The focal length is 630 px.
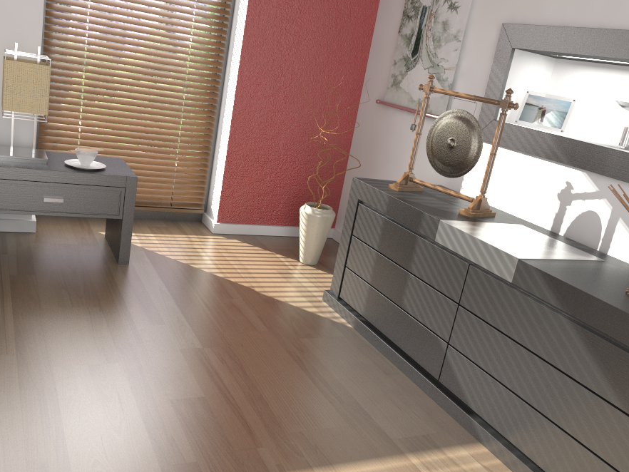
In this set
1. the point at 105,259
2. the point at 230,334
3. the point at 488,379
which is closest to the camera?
the point at 488,379

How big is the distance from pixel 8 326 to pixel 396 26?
2.52 metres

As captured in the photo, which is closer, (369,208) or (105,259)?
(369,208)

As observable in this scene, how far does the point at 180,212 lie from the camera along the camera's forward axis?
3.76 metres

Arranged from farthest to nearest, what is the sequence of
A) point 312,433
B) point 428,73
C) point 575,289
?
point 428,73 → point 312,433 → point 575,289

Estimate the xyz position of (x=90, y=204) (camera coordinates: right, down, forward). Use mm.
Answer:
(-1004, -139, 2830)

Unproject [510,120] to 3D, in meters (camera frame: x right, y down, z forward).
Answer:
(0.89, -0.52, 2.88)

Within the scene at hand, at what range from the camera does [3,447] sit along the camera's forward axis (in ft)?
5.25

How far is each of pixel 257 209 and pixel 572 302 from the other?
7.61ft

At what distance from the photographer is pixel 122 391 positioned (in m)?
1.94

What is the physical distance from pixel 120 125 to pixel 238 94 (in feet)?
2.19

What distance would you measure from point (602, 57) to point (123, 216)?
210 centimetres

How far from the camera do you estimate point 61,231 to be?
128 inches

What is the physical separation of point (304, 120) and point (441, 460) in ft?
7.67

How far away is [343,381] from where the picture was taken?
2.26 meters

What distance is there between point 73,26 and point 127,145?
2.18 feet

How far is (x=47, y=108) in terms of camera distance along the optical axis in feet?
9.04

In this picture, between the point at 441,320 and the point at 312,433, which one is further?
the point at 441,320

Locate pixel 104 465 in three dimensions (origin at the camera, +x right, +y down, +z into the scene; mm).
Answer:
(-537, 587, 1607)

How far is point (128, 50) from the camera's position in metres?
3.36

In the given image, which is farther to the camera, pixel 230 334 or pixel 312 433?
pixel 230 334

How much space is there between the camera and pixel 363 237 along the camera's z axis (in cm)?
274

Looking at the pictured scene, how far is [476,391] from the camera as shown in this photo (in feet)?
6.86
